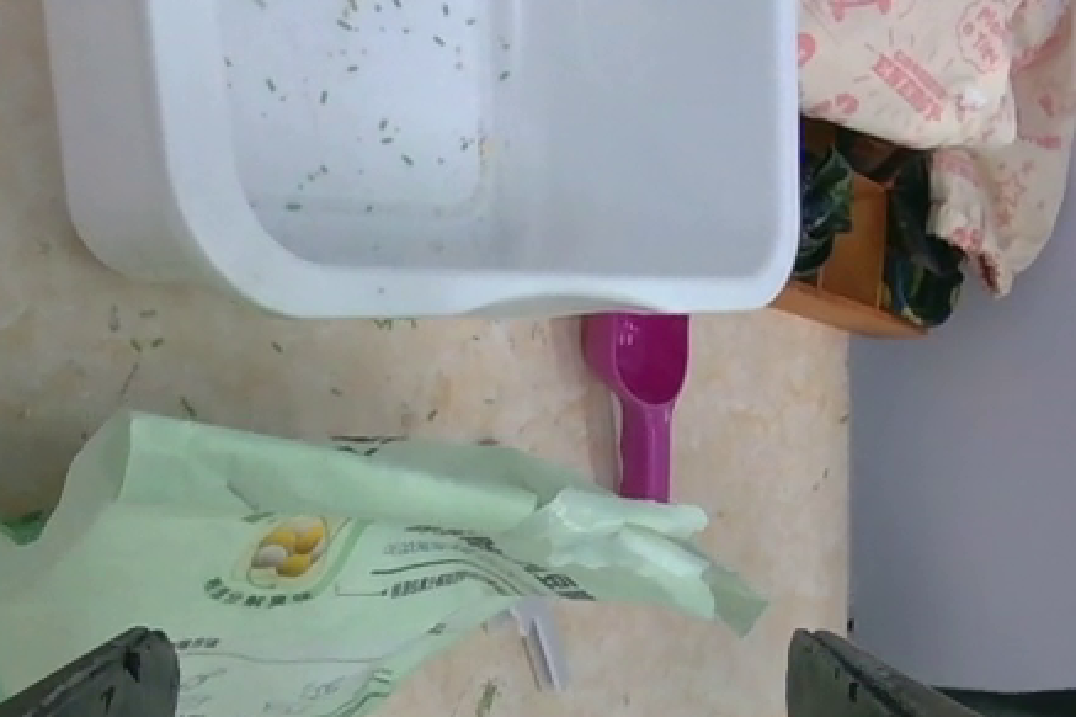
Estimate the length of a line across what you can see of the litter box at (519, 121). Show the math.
True size ≈ 31.0 cm
Edge pixels: (57, 121), (794, 121)
Size in pixels = 794 − 57 = 737 px
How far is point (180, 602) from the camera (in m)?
0.26
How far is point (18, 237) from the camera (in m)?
0.39
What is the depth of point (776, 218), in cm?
48.0
